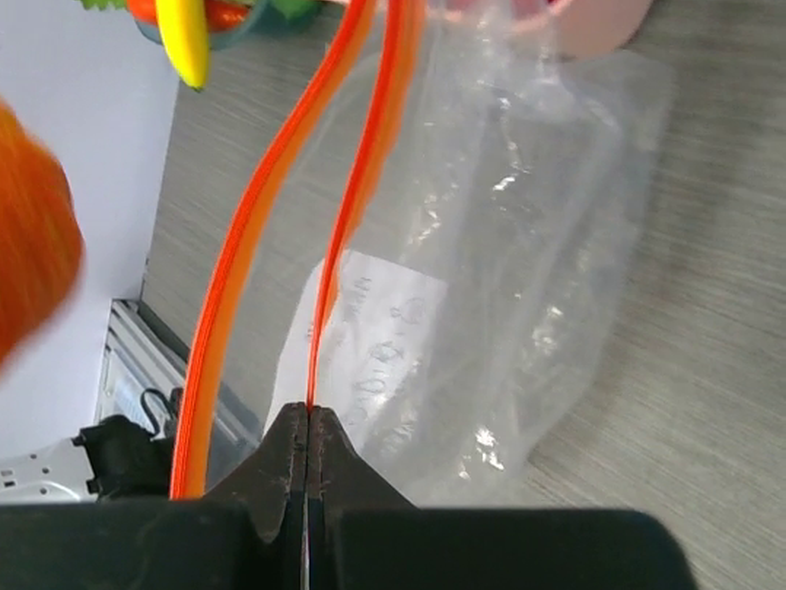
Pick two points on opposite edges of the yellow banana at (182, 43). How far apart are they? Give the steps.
True span ≈ 3.3 cm
Endpoints: (165, 46), (208, 40)
Span in pixels = √((208 − 165)² + (46 − 40)²) = 43 px
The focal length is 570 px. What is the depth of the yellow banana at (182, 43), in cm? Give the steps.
Distance = focal length × true span ÷ span in pixels = 570 × 3.3 ÷ 43 = 43.7 cm
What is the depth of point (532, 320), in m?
0.345
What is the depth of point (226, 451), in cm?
60.9
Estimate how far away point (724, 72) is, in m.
0.266
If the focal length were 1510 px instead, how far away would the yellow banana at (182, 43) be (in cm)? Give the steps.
Distance = focal length × true span ÷ span in pixels = 1510 × 3.3 ÷ 43 = 115.9 cm
